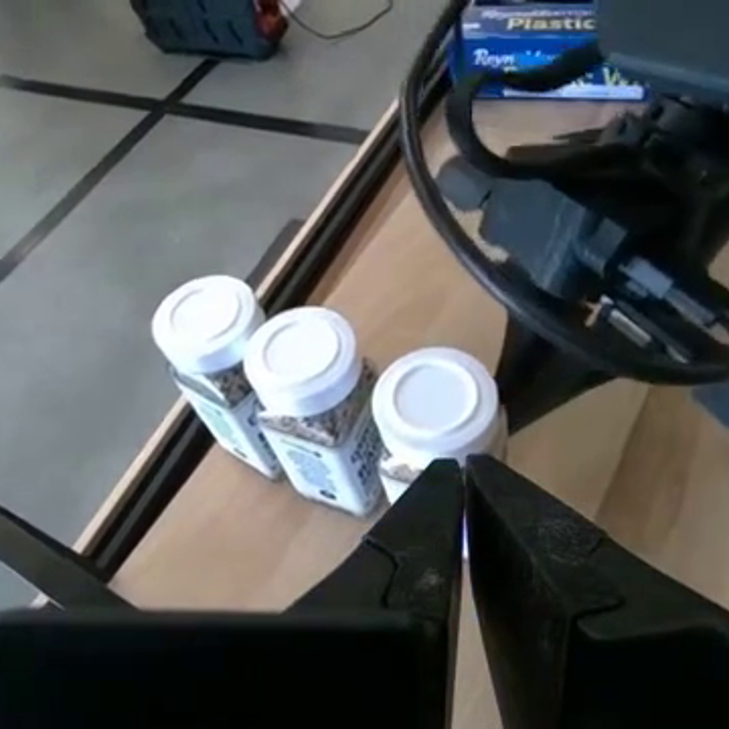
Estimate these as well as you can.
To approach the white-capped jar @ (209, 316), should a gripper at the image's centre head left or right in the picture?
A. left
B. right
A. left
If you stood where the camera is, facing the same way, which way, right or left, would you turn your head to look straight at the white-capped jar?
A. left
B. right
A. left
